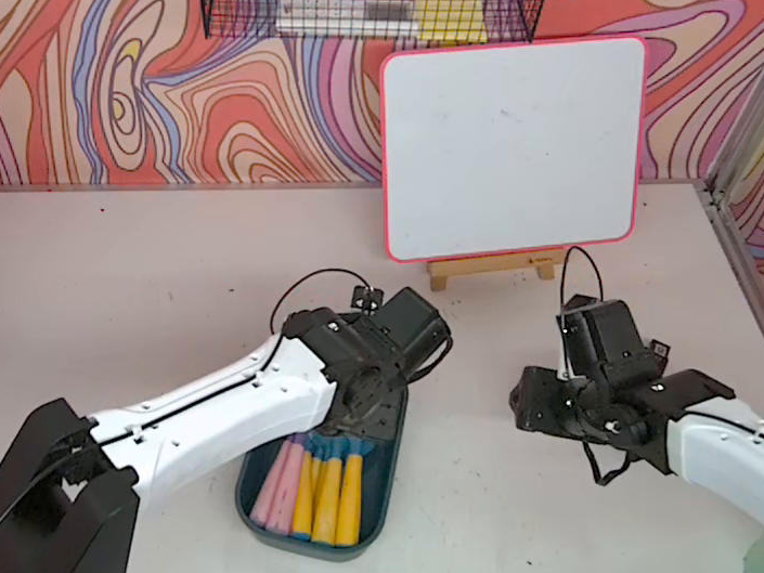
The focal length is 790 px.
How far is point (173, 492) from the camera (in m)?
0.505
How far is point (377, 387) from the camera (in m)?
0.625
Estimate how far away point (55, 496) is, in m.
0.512
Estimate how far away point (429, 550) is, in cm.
87.9
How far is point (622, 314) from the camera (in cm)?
70.2
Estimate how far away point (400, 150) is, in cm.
102.3
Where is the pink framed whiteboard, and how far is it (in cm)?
(513, 145), 102.6 cm
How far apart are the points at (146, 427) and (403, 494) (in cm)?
49.6
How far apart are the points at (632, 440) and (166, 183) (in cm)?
83.5
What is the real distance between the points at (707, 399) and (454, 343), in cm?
20.4
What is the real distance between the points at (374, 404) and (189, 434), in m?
0.187
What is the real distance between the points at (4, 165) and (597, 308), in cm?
91.9
